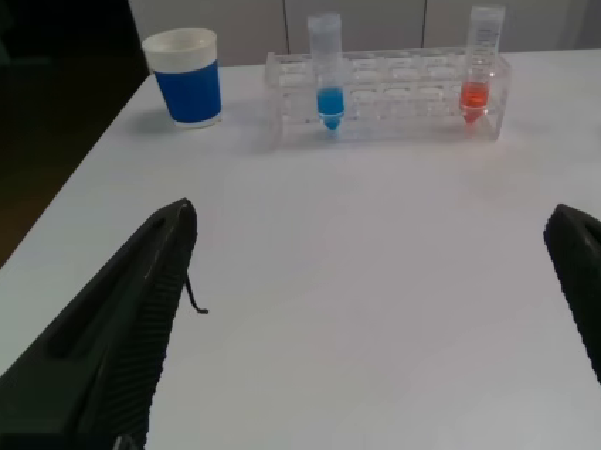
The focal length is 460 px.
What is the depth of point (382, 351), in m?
0.288
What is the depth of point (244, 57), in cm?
131.8
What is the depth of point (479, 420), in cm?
25.3
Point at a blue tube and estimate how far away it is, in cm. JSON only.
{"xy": [329, 84], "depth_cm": 45.0}
